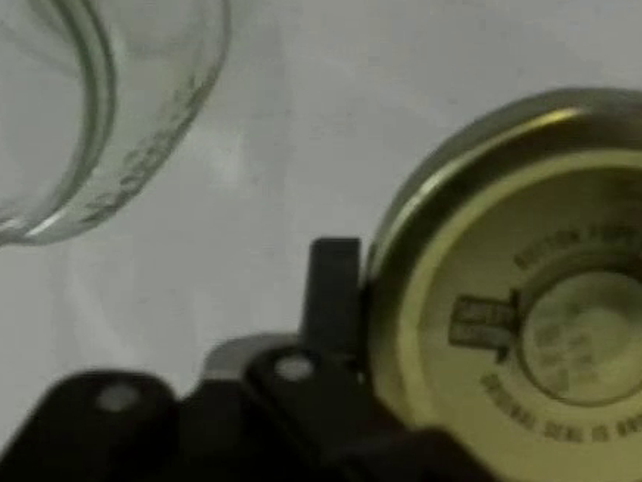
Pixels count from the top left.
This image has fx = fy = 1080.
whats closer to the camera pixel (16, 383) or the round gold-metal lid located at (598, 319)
the round gold-metal lid located at (598, 319)
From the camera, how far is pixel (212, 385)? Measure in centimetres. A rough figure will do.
13 centimetres
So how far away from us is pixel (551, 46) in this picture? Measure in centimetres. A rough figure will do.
35 centimetres
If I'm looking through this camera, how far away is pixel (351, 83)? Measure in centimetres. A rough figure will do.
36 centimetres
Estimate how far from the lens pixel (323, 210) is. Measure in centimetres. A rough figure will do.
37 centimetres
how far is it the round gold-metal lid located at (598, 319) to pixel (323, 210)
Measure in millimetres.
236 millimetres
